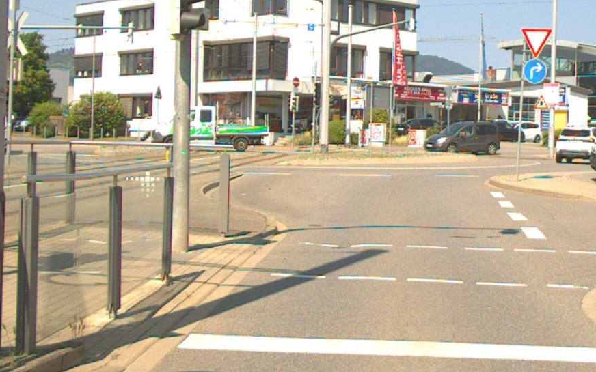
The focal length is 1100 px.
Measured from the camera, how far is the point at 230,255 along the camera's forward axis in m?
12.6

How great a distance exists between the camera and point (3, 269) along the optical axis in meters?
10.6

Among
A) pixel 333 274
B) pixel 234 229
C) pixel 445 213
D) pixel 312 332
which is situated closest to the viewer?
pixel 312 332

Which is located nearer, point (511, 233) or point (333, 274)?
point (333, 274)

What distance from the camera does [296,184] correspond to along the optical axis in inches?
1074

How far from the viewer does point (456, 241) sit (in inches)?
588

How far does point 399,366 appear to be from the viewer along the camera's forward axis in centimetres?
715

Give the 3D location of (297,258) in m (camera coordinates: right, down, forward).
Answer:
(0.00, 0.78, 12.62)

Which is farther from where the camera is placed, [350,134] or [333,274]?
[350,134]

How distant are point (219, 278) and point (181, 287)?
666 millimetres

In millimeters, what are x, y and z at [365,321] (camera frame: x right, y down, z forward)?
(536, 1019, 8780)

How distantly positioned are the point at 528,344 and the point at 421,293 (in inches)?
92.0

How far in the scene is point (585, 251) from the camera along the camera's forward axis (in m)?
14.0

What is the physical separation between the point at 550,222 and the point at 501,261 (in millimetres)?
5465

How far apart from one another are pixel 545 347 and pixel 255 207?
12.4 meters

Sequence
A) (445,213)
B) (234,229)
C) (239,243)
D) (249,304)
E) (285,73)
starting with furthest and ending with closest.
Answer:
1. (285,73)
2. (445,213)
3. (234,229)
4. (239,243)
5. (249,304)

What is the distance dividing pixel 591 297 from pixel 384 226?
655 cm

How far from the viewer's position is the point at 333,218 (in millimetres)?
17994

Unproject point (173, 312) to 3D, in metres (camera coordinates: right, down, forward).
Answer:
(-0.97, 0.95, 8.92)

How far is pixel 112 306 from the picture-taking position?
8.44m

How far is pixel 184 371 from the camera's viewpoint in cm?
697

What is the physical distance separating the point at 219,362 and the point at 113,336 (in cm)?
100

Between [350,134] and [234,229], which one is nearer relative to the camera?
[234,229]
